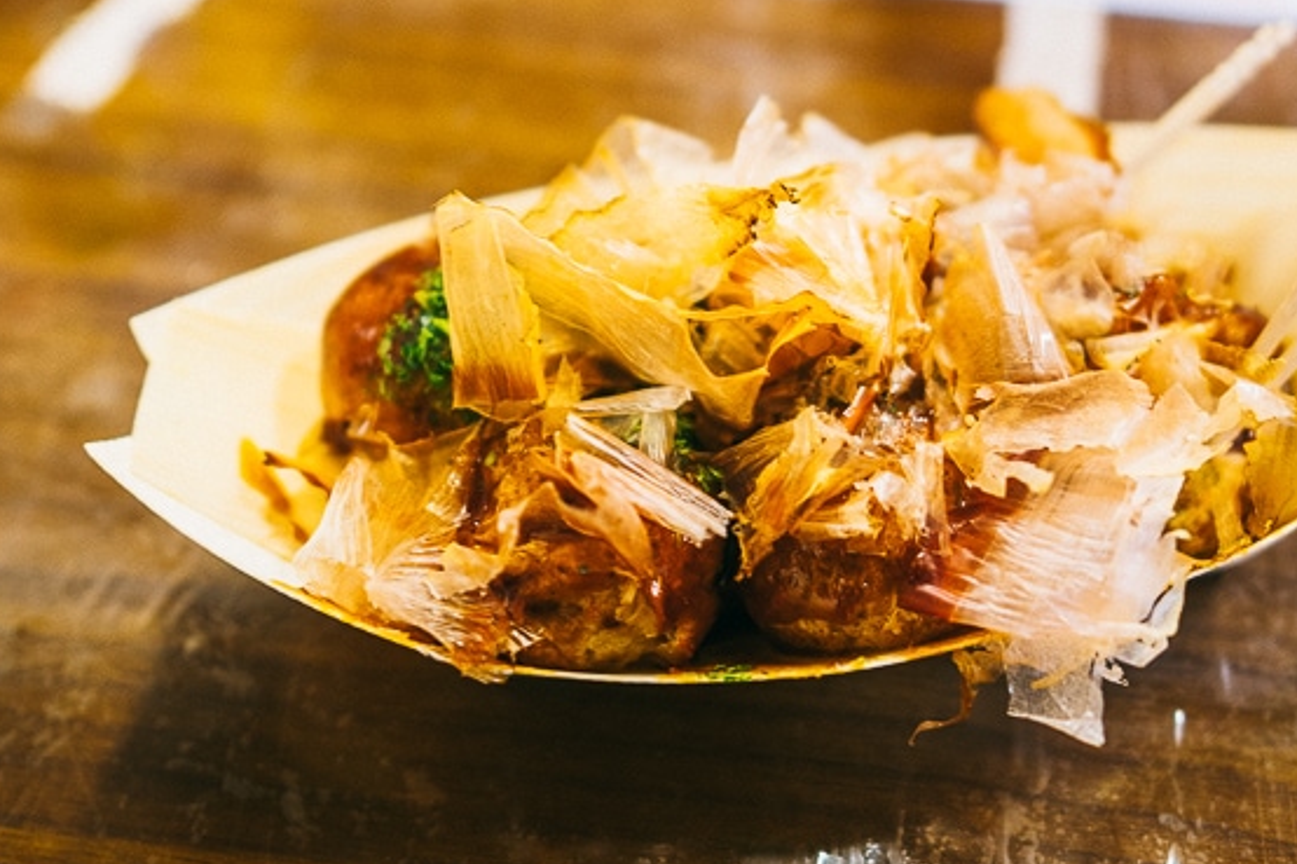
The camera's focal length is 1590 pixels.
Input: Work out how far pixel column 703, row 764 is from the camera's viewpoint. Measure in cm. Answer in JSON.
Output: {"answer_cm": 22.9}
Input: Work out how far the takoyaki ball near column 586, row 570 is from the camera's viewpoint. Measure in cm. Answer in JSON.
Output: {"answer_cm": 20.3}
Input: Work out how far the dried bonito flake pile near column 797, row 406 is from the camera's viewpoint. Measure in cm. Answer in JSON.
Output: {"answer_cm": 22.1}
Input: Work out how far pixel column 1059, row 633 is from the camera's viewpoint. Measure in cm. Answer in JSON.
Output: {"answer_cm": 20.1}
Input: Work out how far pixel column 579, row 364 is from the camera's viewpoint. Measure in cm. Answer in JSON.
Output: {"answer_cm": 22.4}
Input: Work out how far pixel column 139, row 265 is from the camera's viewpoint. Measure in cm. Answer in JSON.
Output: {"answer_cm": 32.1}
